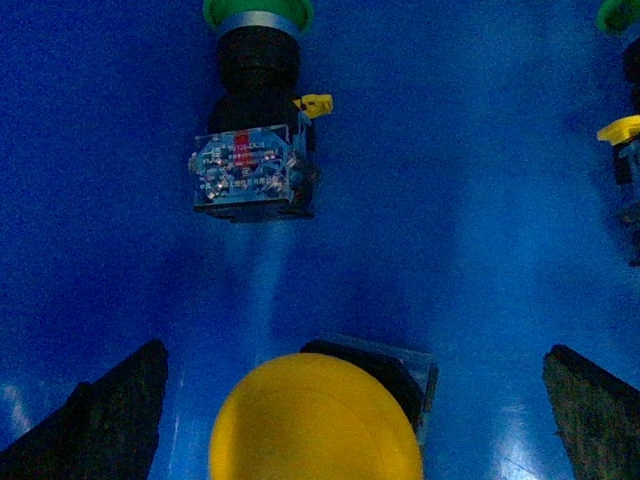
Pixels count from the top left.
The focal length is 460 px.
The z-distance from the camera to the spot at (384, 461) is 73 mm.
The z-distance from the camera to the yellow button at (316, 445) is 75 mm.
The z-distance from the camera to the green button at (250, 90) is 152 mm.
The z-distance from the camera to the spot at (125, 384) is 80 mm.
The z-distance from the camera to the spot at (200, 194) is 148 mm.
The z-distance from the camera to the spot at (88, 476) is 69 mm.
